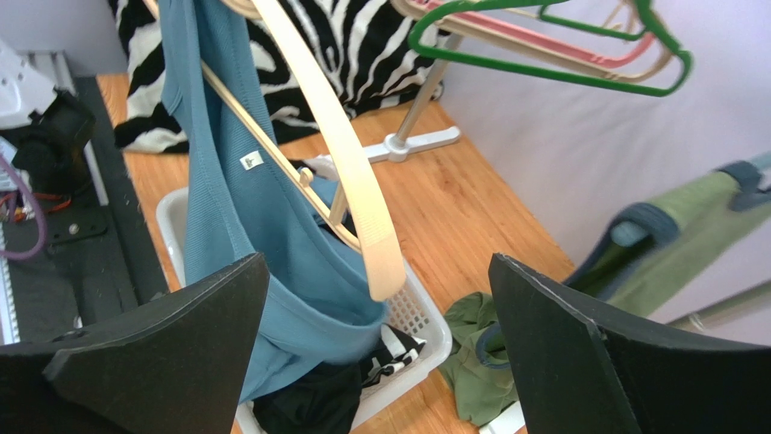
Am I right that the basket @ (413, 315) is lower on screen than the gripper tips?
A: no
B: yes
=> B
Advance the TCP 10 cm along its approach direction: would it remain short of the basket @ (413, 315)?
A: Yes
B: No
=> A
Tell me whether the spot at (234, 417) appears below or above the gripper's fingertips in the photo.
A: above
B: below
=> B
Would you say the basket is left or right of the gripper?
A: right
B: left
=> A
